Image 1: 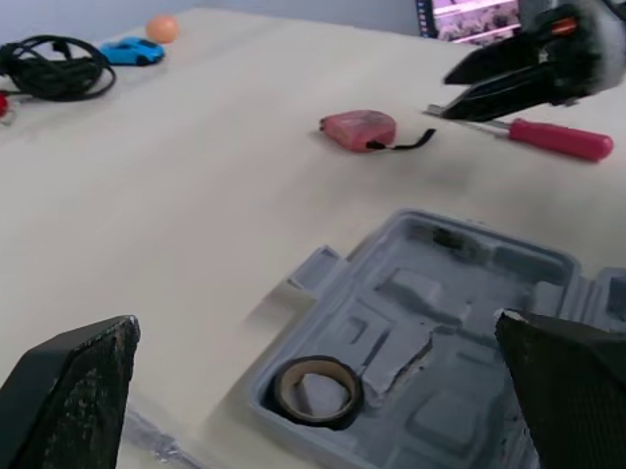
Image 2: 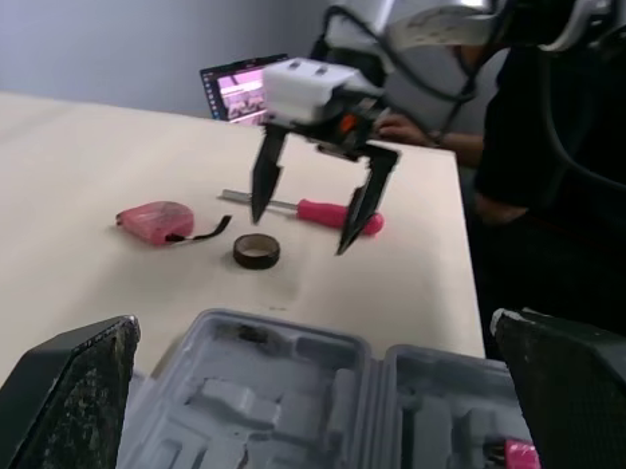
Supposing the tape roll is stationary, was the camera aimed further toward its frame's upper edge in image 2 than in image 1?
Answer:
no
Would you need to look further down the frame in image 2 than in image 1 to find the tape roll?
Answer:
no
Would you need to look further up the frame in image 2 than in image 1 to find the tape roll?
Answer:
yes
